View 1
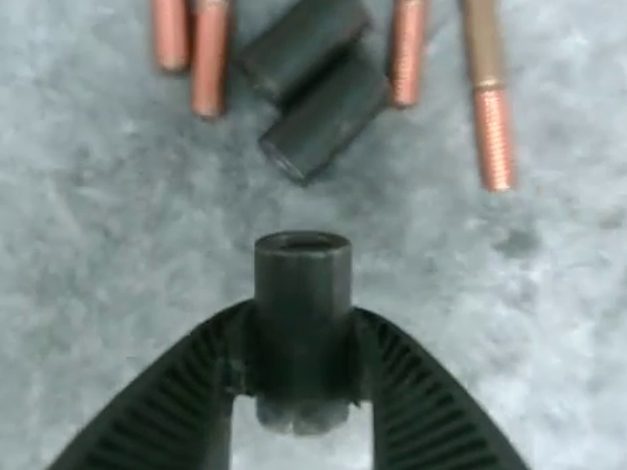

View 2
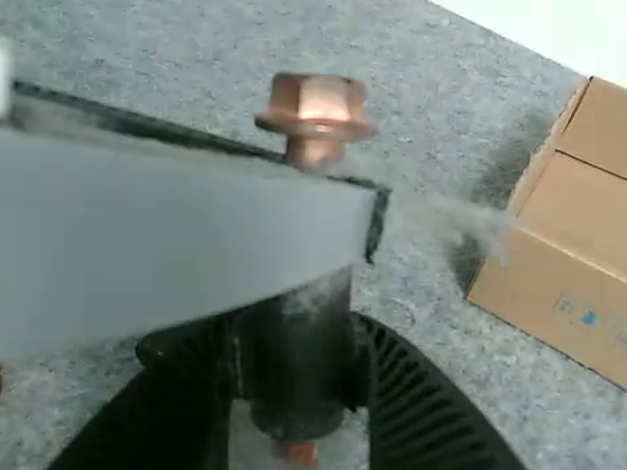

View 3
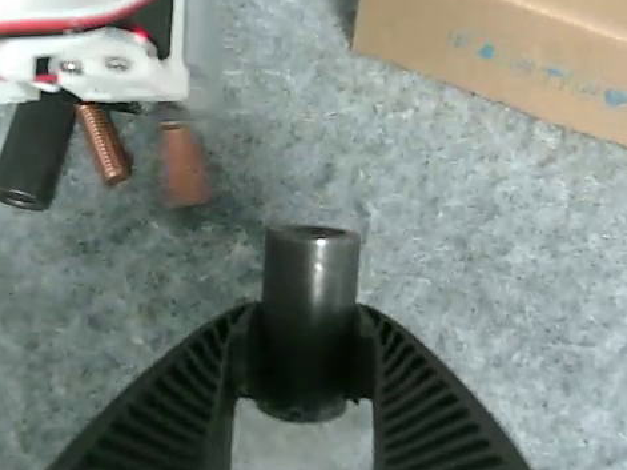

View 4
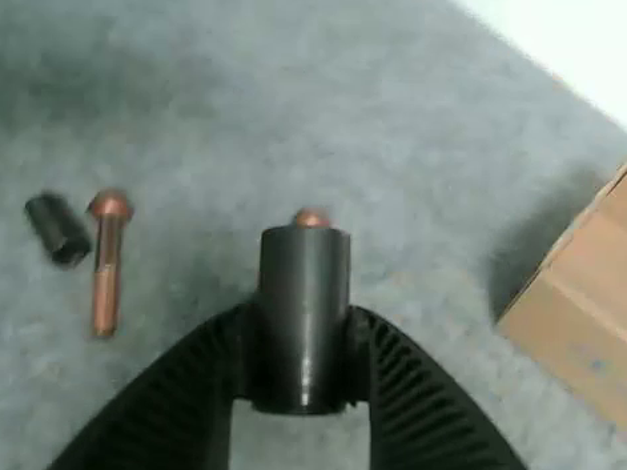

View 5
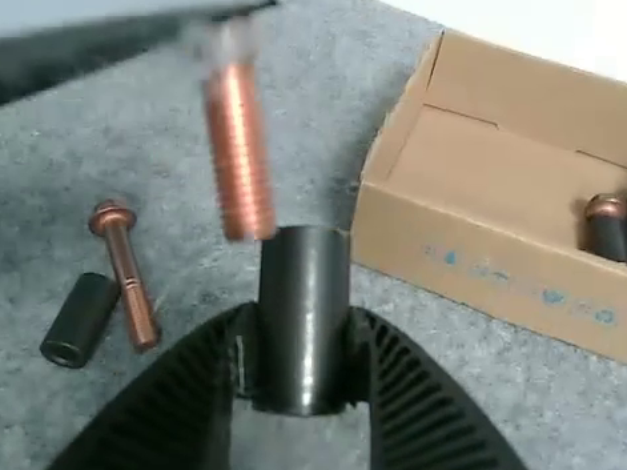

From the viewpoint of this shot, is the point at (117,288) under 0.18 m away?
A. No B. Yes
A
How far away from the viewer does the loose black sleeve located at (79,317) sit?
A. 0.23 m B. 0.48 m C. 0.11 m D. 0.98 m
A
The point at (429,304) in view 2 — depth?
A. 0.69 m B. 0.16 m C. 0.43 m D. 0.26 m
D
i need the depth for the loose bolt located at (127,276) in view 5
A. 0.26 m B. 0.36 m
A
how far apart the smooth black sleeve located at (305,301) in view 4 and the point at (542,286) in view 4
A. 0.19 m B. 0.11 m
A
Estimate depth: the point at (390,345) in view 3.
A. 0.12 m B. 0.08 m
A
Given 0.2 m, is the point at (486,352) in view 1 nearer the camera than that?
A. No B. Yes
B
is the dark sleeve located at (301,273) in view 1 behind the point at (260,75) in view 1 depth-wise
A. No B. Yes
A
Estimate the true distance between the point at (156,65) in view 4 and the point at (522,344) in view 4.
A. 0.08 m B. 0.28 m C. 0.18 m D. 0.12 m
B
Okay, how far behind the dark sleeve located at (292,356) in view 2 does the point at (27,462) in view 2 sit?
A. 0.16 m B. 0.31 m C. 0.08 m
C
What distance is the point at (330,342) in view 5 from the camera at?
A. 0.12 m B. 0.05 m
A
